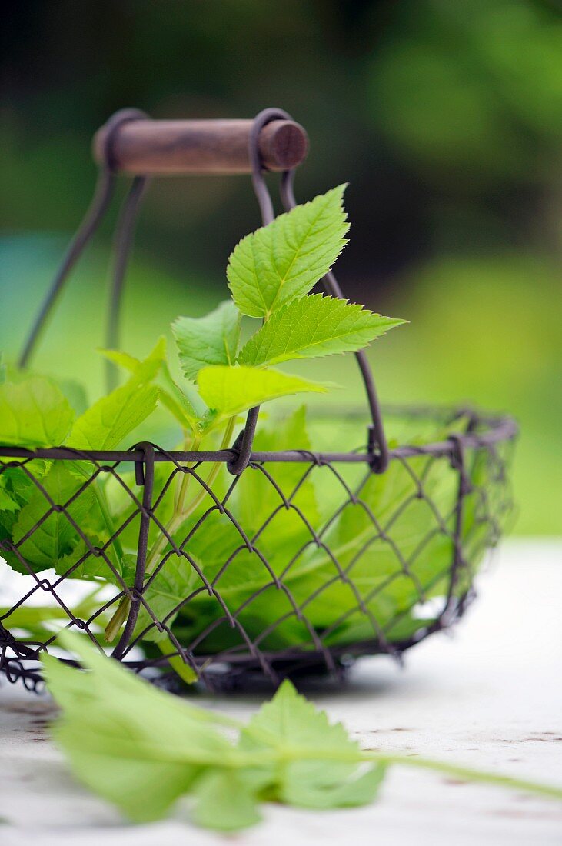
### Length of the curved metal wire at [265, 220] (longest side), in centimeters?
around 15.9 centimeters

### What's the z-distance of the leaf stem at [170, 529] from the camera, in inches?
around 22.5 inches

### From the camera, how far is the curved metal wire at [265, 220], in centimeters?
around 61.2 centimeters

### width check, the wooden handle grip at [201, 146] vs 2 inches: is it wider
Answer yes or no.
no

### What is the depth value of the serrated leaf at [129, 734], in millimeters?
around 475 millimeters

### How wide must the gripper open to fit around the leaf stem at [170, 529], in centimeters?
around 0.5 centimeters

